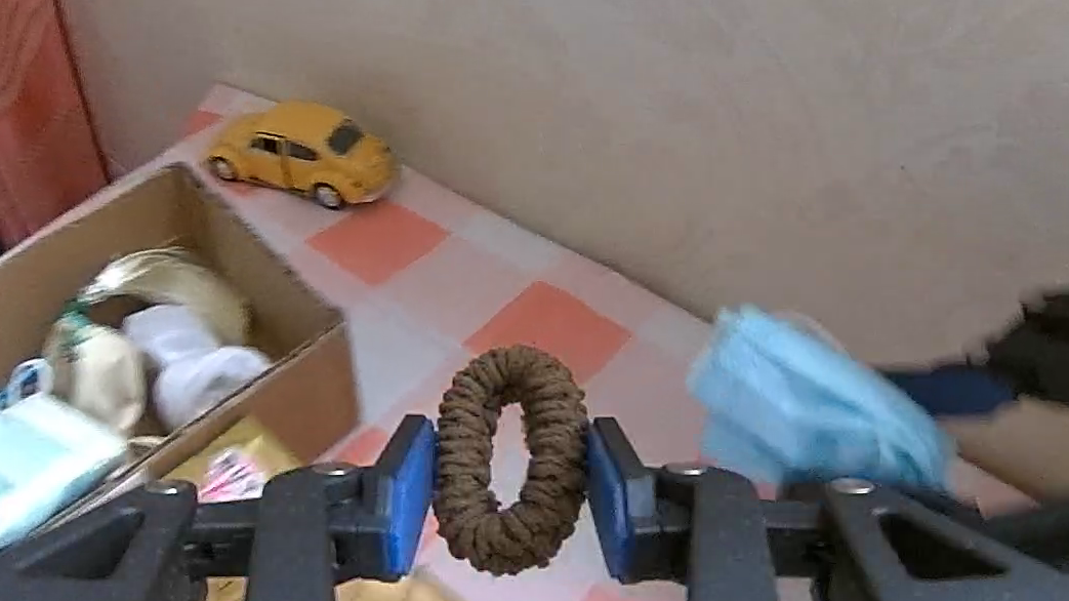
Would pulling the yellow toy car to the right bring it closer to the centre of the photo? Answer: yes
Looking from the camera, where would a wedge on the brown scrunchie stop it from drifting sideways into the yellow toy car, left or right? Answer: left
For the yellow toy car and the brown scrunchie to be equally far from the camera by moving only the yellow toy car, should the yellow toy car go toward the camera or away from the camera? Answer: toward the camera
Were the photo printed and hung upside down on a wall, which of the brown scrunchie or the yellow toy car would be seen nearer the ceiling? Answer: the brown scrunchie
